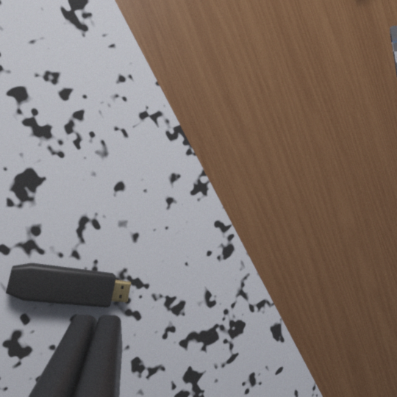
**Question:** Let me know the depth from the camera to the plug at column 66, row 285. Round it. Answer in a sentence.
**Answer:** Measured from the camera, the plug at column 66, row 285 is 0.11 meters away.

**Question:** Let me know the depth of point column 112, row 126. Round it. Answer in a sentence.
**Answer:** Measured from the camera, point column 112, row 126 is 0.13 meters away.

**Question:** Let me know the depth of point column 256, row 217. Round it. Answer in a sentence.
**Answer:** Measured from the camera, point column 256, row 217 is 0.16 meters away.

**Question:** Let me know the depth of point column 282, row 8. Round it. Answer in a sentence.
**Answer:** Measured from the camera, point column 282, row 8 is 0.17 meters away.

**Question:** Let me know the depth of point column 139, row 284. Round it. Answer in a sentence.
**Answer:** Measured from the camera, point column 139, row 284 is 0.13 meters away.

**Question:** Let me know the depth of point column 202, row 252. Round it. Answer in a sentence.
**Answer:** Measured from the camera, point column 202, row 252 is 0.15 meters away.

